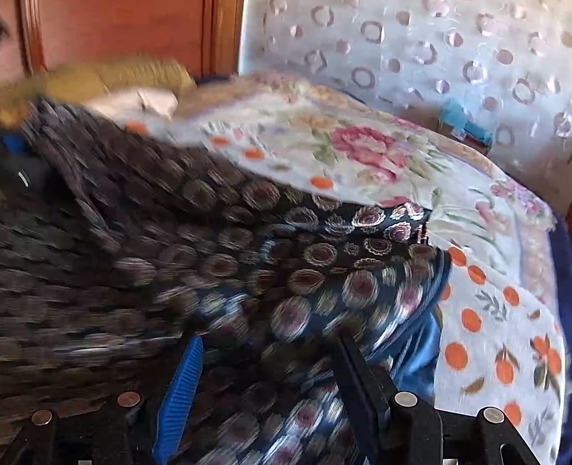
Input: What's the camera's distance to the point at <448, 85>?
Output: 157.2cm
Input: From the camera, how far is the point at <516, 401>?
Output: 19.9cm
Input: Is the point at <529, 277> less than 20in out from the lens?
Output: no
